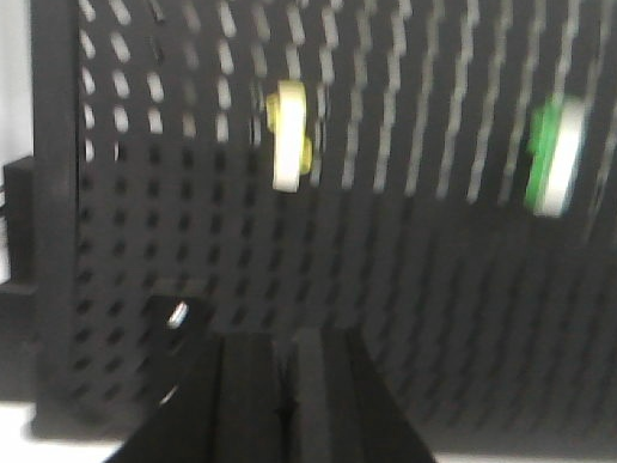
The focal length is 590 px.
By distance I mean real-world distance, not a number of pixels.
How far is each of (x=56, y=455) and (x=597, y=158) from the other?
1.074 ft

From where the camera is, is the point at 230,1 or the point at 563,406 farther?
the point at 563,406

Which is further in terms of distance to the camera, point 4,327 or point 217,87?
point 4,327

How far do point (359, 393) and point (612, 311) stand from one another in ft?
0.949

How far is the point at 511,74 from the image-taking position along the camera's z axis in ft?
0.961

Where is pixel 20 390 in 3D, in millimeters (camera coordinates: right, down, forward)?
(-171, 95, 349)

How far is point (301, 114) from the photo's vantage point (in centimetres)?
28.1

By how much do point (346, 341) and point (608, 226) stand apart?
26.1 centimetres

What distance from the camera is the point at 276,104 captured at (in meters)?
0.285

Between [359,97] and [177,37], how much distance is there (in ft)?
0.299

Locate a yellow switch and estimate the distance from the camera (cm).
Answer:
(291, 136), 27.7 cm

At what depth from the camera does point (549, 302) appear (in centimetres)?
32.8

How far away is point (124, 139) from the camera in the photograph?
0.284 m

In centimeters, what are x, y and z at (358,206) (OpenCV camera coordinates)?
(2.5, -1.3, 30.3)

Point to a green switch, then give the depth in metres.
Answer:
(549, 158), 0.292 metres

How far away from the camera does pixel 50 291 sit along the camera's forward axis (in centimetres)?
30.1

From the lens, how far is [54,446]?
1.065 ft

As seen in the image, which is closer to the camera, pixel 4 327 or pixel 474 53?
pixel 474 53

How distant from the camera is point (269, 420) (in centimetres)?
8.6
